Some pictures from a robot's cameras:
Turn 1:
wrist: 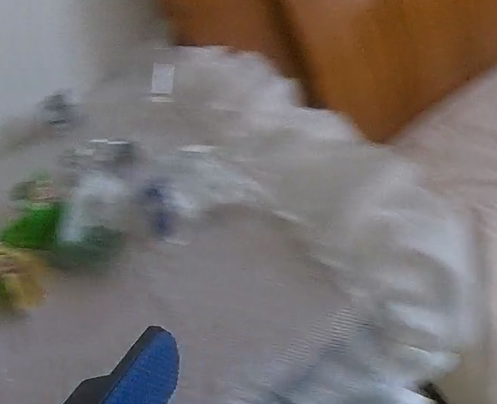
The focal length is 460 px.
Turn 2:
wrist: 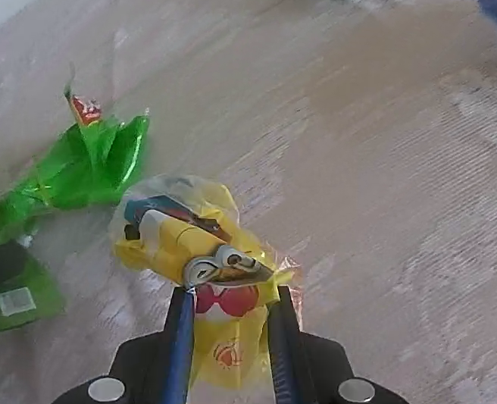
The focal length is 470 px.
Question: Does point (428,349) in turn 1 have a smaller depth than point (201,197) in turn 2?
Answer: no

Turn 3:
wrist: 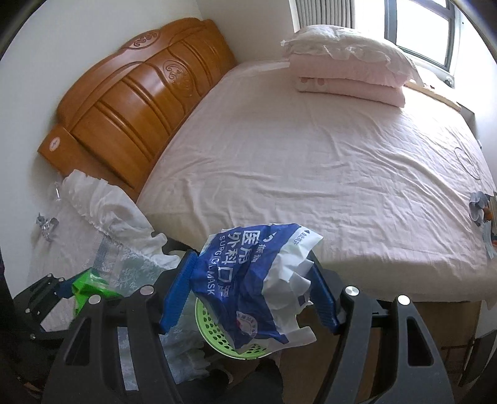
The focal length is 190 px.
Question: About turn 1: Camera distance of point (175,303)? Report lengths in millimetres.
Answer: 334 mm

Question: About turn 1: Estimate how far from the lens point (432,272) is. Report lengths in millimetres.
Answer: 287 mm

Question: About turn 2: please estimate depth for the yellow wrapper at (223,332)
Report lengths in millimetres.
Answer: 129 mm

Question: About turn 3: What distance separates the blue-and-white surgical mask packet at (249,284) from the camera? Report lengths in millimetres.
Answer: 87 mm

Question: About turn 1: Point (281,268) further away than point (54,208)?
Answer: no

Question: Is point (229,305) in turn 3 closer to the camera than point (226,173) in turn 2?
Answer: yes

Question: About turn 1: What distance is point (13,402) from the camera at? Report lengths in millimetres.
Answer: 327 mm

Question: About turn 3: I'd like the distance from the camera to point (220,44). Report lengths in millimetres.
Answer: 1076 mm

